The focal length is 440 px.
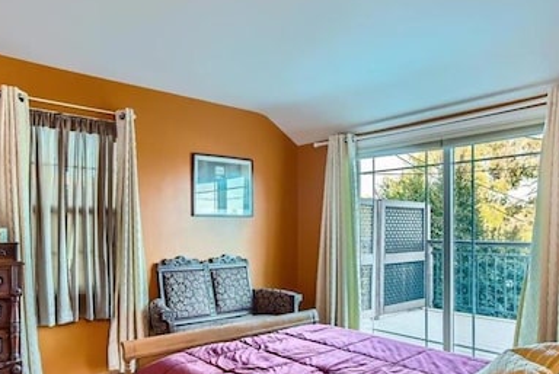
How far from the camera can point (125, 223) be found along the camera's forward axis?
361 cm

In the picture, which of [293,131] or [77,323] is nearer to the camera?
[77,323]

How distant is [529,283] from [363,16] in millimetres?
2256

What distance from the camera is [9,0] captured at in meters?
2.52

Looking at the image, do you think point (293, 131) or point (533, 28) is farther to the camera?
point (293, 131)

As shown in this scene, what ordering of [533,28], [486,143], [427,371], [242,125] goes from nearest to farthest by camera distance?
[427,371] < [533,28] < [486,143] < [242,125]

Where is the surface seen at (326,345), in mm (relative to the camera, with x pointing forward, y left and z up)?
(2448, -251, -883)

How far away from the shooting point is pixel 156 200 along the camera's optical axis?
13.3ft

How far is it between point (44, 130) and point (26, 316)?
1.46 metres

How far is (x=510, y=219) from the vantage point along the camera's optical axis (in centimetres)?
388

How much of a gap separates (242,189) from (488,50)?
2.52 metres

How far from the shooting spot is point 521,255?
12.5 feet

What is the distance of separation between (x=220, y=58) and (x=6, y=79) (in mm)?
1679

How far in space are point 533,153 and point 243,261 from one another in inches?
105

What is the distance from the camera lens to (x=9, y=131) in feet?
10.0

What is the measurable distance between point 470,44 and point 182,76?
7.23 ft

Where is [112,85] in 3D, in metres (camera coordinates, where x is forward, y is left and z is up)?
(3.82, 1.49, 0.91)

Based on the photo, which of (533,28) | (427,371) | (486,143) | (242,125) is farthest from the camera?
(242,125)

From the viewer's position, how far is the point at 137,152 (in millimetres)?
3953

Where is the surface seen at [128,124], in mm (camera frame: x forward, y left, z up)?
(3723, 1318, 542)

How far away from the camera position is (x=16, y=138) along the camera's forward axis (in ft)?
10.1

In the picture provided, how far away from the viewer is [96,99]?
371 cm

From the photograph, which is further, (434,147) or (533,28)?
(434,147)
